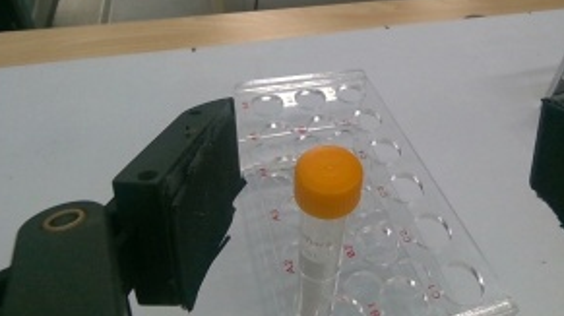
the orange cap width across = 19 mm
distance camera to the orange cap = 126 mm
